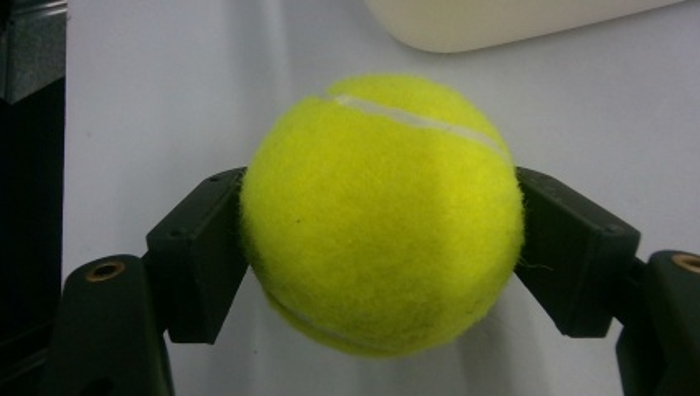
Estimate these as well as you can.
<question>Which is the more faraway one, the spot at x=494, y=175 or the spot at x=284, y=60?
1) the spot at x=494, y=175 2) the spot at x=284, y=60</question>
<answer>2)</answer>
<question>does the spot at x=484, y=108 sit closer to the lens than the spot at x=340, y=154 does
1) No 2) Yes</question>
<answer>1)</answer>
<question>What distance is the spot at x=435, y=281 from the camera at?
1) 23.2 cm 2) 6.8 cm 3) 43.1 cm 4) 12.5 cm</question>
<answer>2)</answer>
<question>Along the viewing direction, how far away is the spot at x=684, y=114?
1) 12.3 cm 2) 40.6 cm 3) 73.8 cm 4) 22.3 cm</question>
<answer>1)</answer>
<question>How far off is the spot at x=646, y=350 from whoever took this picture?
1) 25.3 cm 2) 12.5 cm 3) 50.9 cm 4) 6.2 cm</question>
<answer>4)</answer>
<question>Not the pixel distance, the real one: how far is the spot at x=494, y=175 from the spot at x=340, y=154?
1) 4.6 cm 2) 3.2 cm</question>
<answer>2)</answer>
